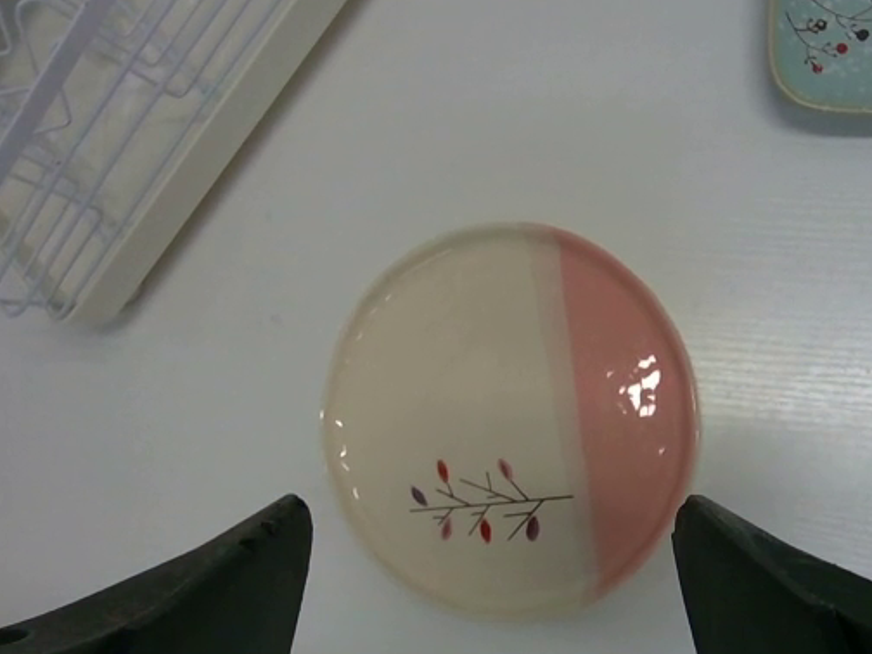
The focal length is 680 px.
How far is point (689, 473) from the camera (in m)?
0.33
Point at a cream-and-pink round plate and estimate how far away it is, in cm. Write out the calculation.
Pixel: (509, 416)
Opposite edges: (510, 225), (510, 616)
Apparent size = 616 - 225 = 391 px
Real size ≈ 20.9 cm
Distance from the camera = focal length · real size / apparent size = 680 · 20.9 / 391 = 36.3 cm
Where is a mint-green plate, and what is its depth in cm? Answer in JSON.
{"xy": [855, 49], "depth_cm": 31.1}
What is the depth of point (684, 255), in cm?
34.5
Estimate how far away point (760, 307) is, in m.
0.33
